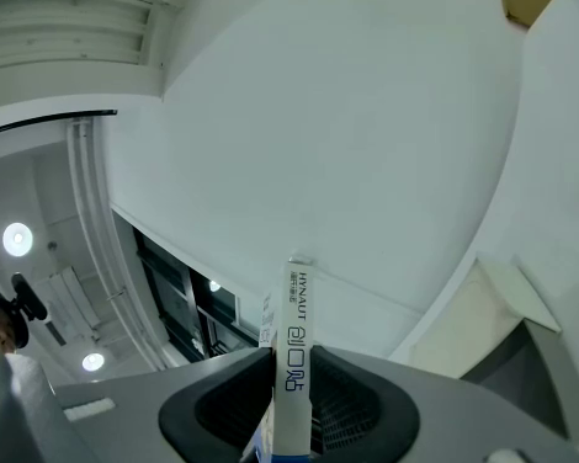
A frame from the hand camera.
Q: the depth at the spot at pixel (332, 302) in m?
A: It's about 0.722 metres away.
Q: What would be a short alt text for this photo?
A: Gripper view in a white-walled room
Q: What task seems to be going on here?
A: Picking up or moving an item
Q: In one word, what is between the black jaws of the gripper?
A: Box
Q: From the camera, how far is the package at (295, 351) in m?
A: The depth is 0.094 metres.
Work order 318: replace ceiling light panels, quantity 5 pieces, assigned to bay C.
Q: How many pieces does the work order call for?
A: 5 pieces
Q: What depth does the camera see the spot at pixel (159, 296) at in m?
A: Its depth is about 3.376 metres.
Q: Is the camera more than 0.9 metres away from the spot at pixel (323, 211)? (yes/no)
A: No.
